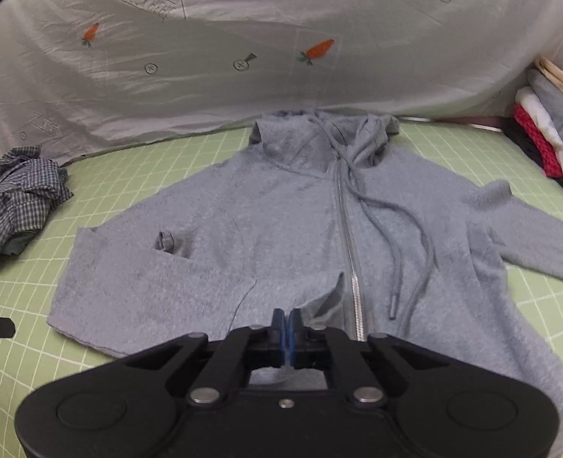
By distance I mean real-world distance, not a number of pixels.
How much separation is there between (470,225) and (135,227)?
0.399 metres

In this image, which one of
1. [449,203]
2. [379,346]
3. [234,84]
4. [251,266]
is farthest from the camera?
[234,84]

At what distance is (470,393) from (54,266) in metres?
0.445

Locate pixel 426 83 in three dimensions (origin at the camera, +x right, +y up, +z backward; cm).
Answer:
(28.3, 29.6, -44.8)

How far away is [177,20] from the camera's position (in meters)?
0.365

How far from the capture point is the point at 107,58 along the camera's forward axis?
1.386 ft

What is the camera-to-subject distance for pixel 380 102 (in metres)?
0.497

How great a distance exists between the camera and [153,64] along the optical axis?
44.7 centimetres

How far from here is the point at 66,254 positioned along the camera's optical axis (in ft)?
1.030

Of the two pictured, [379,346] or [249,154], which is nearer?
[379,346]

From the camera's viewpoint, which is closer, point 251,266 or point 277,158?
point 251,266

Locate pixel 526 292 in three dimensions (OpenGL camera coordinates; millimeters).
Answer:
(259, -62, -203)

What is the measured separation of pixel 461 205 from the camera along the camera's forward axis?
29.1cm

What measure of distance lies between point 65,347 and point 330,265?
28.8 centimetres

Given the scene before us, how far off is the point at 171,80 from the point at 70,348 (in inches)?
19.64

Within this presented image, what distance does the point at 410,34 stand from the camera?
369mm

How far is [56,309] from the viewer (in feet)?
0.738

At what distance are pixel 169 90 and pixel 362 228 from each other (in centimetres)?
47.7

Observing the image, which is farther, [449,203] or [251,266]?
[449,203]

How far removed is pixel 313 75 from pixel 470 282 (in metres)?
0.437

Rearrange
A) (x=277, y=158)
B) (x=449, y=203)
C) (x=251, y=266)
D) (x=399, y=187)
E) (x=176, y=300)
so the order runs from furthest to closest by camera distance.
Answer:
1. (x=277, y=158)
2. (x=399, y=187)
3. (x=449, y=203)
4. (x=251, y=266)
5. (x=176, y=300)

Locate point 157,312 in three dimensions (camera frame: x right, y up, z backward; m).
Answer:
(-0.111, -0.072, -0.223)

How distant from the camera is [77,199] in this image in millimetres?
421
